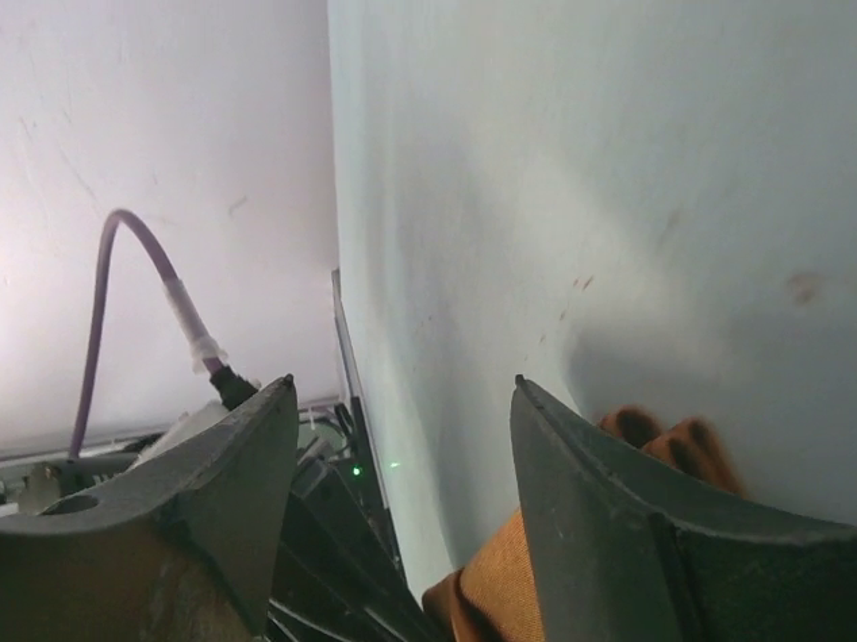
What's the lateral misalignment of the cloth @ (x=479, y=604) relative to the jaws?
Right 2.6 cm

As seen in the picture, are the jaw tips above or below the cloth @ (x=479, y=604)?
Above

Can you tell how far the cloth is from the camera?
20.4 cm

